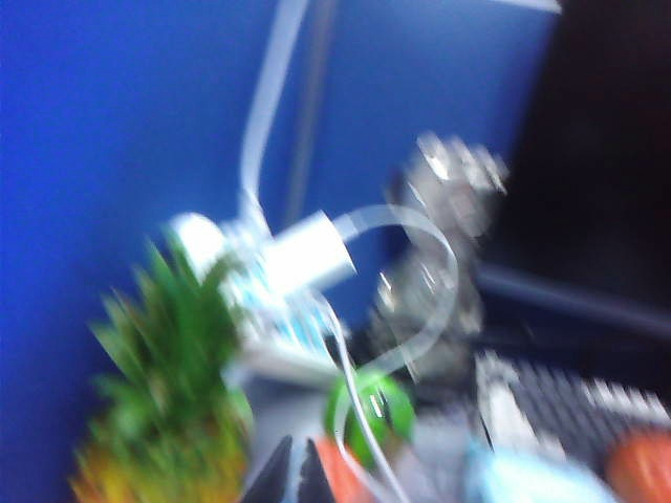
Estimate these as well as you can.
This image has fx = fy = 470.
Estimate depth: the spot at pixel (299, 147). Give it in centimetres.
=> Somewhere near 61.7 centimetres.
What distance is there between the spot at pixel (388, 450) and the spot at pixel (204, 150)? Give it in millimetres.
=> Estimated: 303 millimetres.
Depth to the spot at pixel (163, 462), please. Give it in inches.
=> 10.1 inches from the camera.
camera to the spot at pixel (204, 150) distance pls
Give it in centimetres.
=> Somewhere near 36.3 centimetres.
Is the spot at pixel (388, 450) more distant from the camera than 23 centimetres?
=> yes
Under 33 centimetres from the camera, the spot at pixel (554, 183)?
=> no
